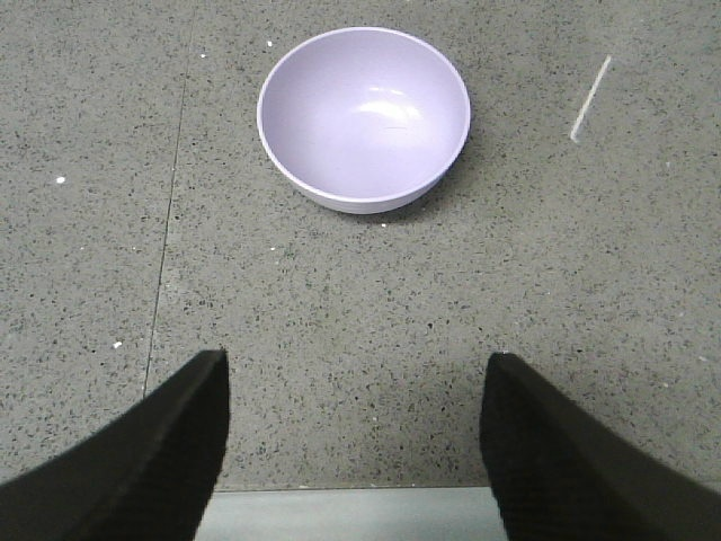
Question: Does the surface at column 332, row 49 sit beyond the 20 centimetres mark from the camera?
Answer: yes

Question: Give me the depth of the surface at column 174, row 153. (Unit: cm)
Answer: I'd estimate 40.4 centimetres.

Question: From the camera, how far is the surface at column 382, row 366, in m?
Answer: I'd estimate 0.339 metres.

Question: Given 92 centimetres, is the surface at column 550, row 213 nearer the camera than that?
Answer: yes

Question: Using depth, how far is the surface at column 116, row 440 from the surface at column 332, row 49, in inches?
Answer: Around 13.3 inches, point to point.

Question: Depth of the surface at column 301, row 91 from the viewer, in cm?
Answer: That's 38.0 centimetres.

